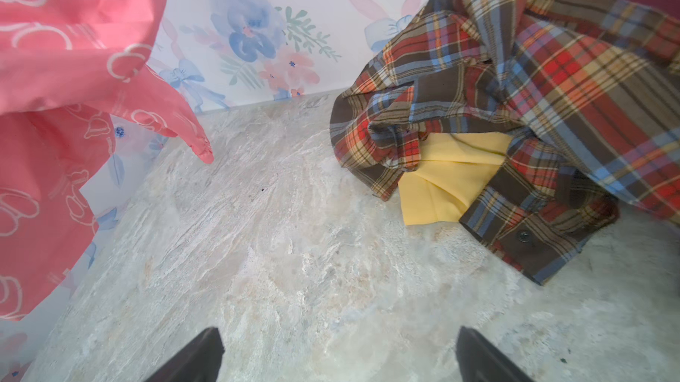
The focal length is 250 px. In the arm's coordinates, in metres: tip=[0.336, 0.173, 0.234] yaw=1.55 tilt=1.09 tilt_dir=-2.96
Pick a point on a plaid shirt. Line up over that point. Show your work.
Plaid shirt: at (565, 67)
Spot straight below the gripper: (408, 363)
Error right in the image ≈ 0.165 m
Error up in the image ≈ 0.175 m
Image right, in the arm's axes = (cos(yaw), sin(yaw)) = (cos(1.55), sin(1.55)) = (0.021, 1.000)
Image up, in the arm's axes = (-sin(yaw), cos(yaw)) = (-1.000, 0.021)
Move = error right * image right + error up * image up = 0.165 * (0.021, 1.000) + 0.175 * (-1.000, 0.021) = (-0.172, 0.169) m
Target = tip + move = (0.336, 0.173) + (-0.172, 0.169) = (0.164, 0.342) m
Distance to move = sqrt((-0.172)^2 + 0.169^2) = 0.241 m
Lined up before moving (within 0.02 m)? 0.241 >= 0.02, so no
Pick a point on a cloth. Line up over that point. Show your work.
Cloth: at (460, 159)
Spot straight below the gripper: (408, 363)
Error right in the image ≈ 0.103 m
Error up in the image ≈ 0.206 m
Image right, in the arm's axes = (cos(yaw), sin(yaw)) = (cos(1.55), sin(1.55)) = (0.021, 1.000)
Image up, in the arm's axes = (-sin(yaw), cos(yaw)) = (-1.000, 0.021)
Move = error right * image right + error up * image up = 0.103 * (0.021, 1.000) + 0.206 * (-1.000, 0.021) = (-0.204, 0.107) m
Target = tip + move = (0.336, 0.173) + (-0.204, 0.107) = (0.132, 0.280) m
Distance to move = sqrt((-0.204)^2 + 0.107^2) = 0.230 m
Lined up before moving (within 0.02 m)? 0.230 >= 0.02, so no
